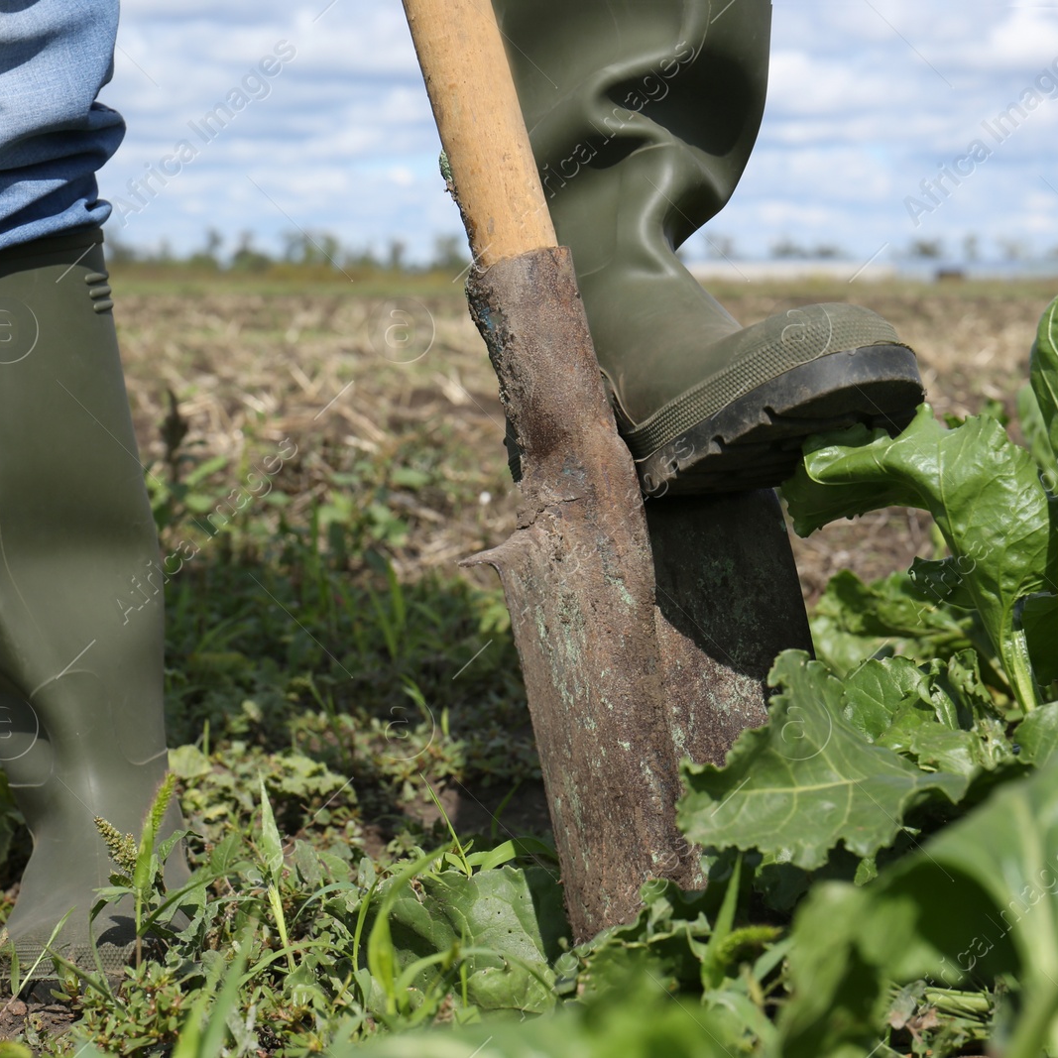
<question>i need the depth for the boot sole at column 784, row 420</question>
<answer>78.5 centimetres</answer>
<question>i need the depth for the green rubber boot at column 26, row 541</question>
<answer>87.6 centimetres</answer>
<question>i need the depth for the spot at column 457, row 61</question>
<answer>82.8 centimetres</answer>
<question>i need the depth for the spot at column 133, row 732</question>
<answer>91.3 centimetres</answer>
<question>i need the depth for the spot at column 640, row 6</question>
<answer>91.0 centimetres</answer>
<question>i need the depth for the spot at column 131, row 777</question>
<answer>91.1 centimetres</answer>
